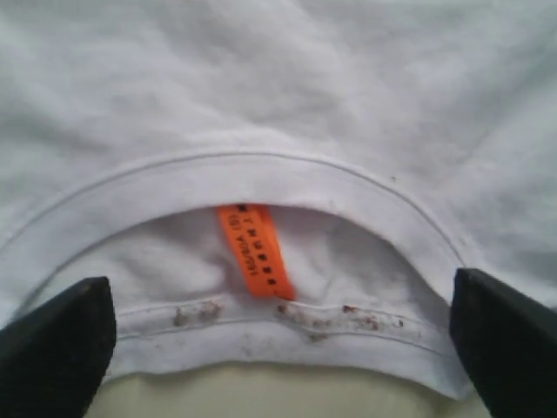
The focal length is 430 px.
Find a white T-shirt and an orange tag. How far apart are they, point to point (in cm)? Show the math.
White T-shirt: at (389, 124), depth ≈ 16.1 cm
Orange tag: at (248, 225), depth ≈ 15.1 cm
Difference across the image ≈ 6.4 cm
Depth difference = 16.1 − 15.1 = 1.0 cm
Straight-line distance = √(difference across the image² + depth difference²) = √(6.4² + 1.0²) = 6.5 cm
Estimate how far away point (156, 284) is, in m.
0.153
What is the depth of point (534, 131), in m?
0.172
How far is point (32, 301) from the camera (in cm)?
14.8
